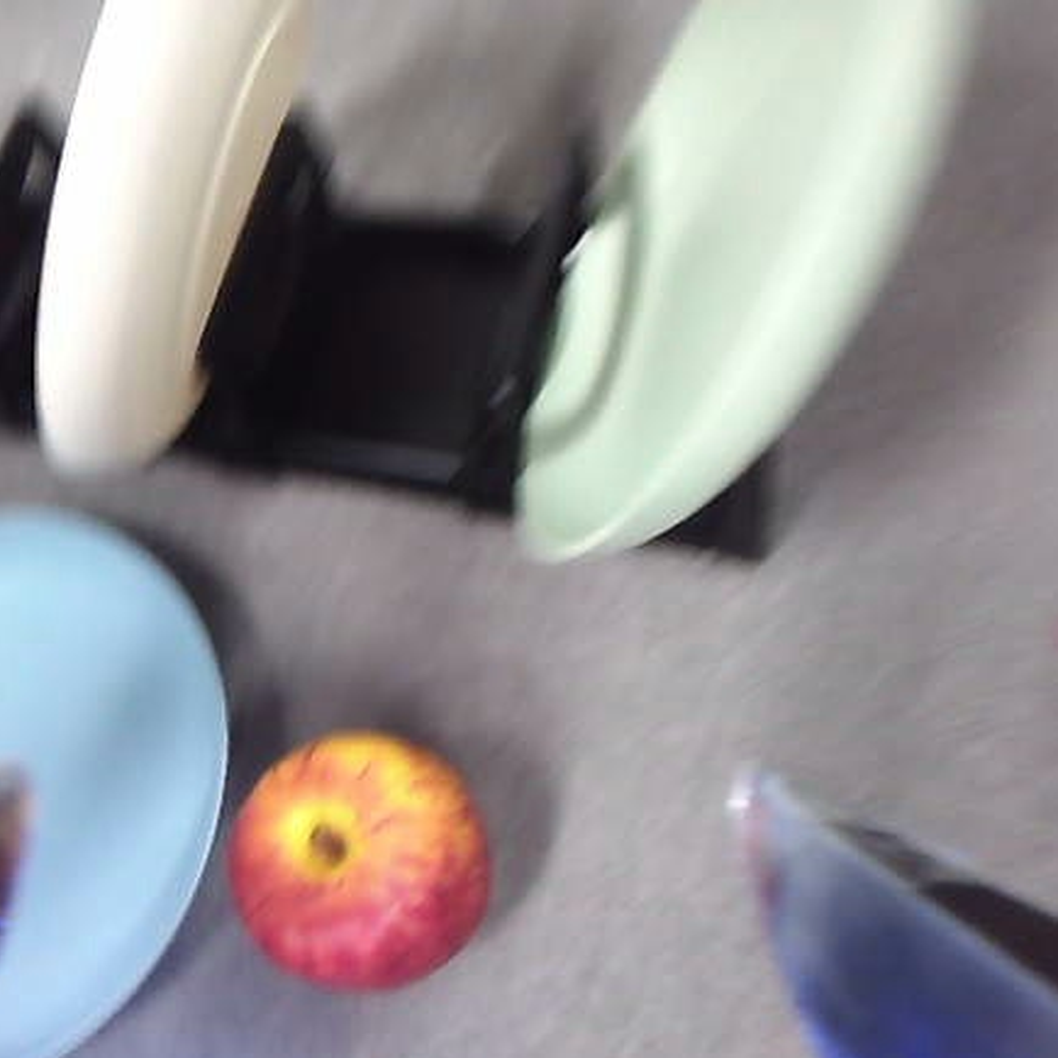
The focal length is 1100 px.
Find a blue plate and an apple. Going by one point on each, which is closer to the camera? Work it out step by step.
Blue plate: at (25, 639), depth: about 41.4 cm
Apple: at (357, 842), depth: about 29.2 cm
Compare the depths: 29.2 < 41.4
Closer: apple
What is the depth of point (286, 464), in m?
0.406
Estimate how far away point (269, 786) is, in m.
0.310
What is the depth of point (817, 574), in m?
0.349
